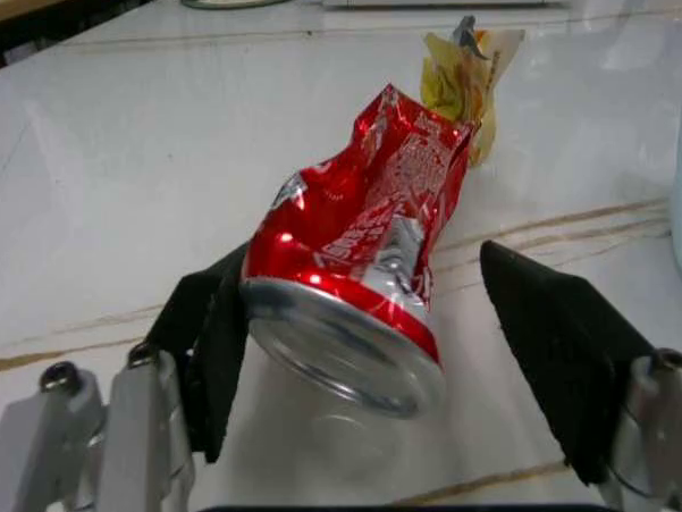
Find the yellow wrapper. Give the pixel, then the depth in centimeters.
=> (464, 76), 18.9 cm
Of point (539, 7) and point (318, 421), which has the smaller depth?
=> point (318, 421)
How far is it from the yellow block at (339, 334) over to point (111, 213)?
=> I can't spot any yellow block.
